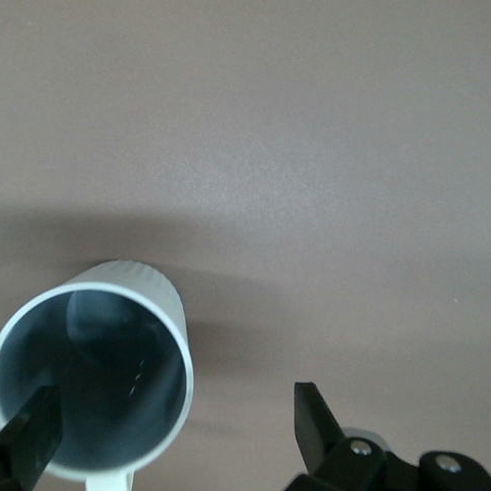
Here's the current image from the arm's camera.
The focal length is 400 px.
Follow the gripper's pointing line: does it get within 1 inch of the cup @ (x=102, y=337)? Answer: No.
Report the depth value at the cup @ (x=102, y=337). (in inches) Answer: Around 9.7 inches.
